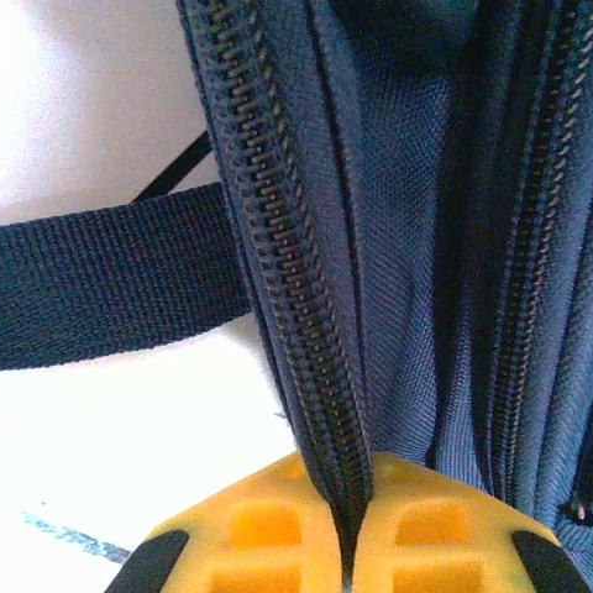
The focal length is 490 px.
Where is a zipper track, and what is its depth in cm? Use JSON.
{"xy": [293, 272], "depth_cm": 6.4}
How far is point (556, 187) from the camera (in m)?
0.09
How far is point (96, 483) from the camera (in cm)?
10.2
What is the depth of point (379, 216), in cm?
9.3
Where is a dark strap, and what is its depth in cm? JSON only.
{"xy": [77, 290], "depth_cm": 8.5}
